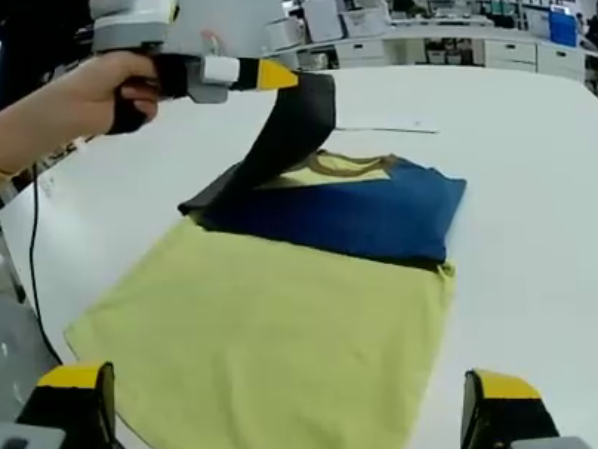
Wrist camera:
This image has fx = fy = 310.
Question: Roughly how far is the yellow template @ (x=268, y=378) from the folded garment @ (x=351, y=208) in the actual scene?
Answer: approximately 21.0 cm

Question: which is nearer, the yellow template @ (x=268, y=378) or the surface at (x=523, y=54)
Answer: the yellow template @ (x=268, y=378)

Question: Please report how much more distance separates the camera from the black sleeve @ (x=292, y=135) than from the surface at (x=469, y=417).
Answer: approximately 24.4 cm

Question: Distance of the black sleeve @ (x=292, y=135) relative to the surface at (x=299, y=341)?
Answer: approximately 20.5 cm

